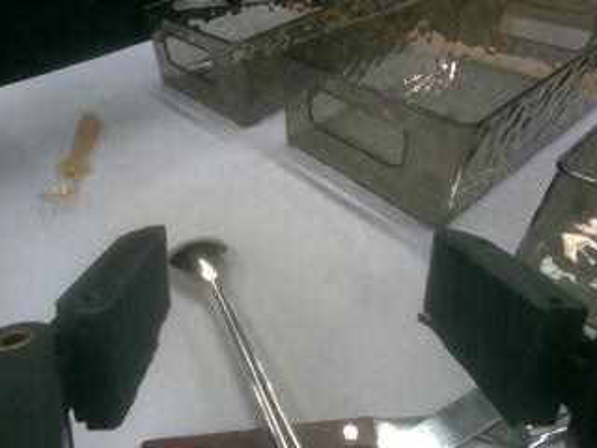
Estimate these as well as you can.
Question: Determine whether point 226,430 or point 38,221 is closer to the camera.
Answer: Point 226,430 is closer to the camera.

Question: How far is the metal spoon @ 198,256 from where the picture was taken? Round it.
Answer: Its depth is about 0.25 m.

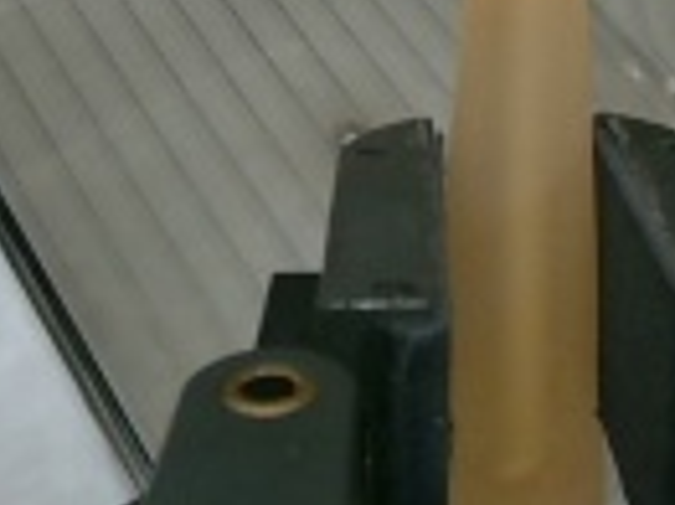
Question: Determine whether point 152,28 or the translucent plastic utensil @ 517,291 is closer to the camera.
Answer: The translucent plastic utensil @ 517,291 is closer to the camera.

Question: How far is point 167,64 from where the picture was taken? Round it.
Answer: Its depth is about 0.26 m.

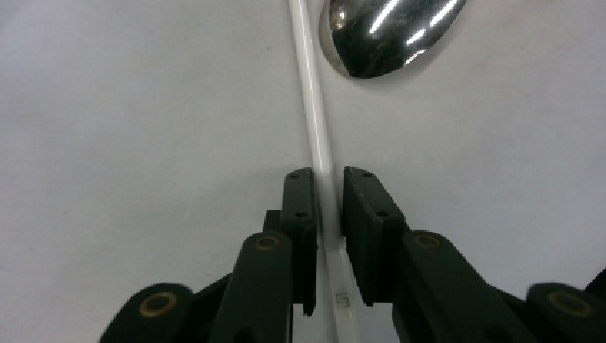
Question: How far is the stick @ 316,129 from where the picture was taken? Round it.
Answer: Its depth is about 0.11 m.

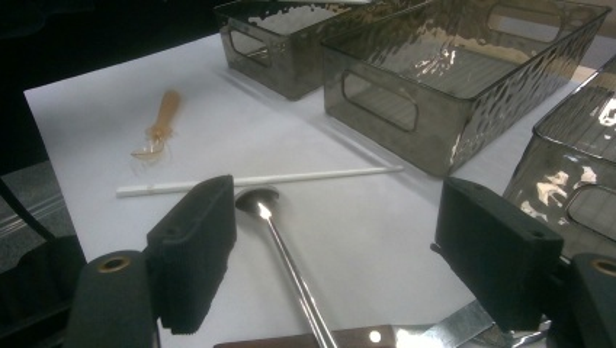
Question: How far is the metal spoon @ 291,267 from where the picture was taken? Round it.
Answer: Its depth is about 0.20 m.

